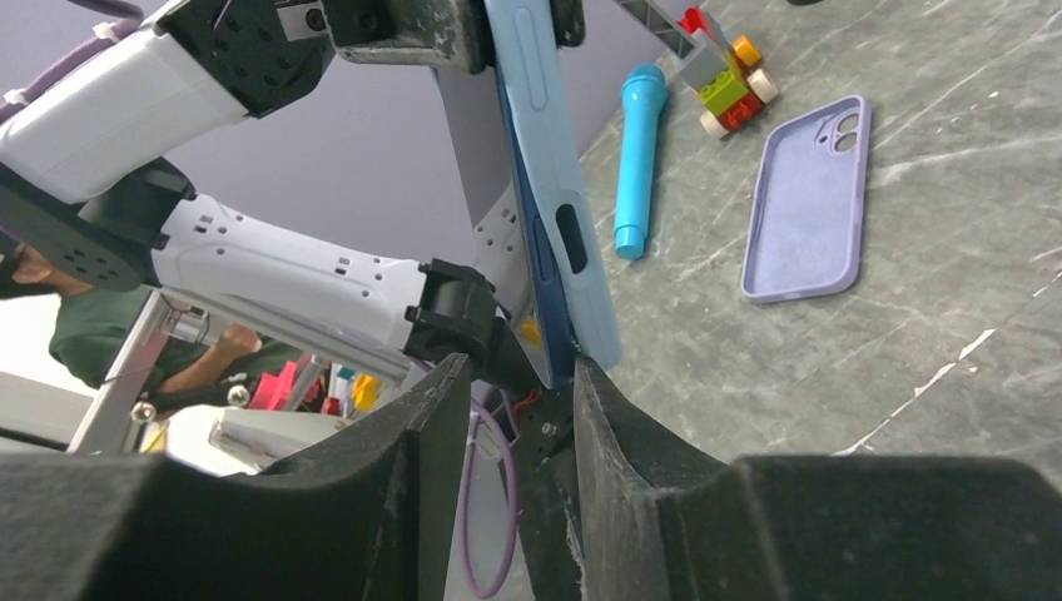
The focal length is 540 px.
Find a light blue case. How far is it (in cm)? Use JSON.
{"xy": [547, 97], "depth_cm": 10.2}
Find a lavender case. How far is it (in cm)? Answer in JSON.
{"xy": [805, 231], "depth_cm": 36.3}
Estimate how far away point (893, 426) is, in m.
0.271
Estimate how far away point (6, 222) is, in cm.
35.1
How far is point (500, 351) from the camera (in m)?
0.490
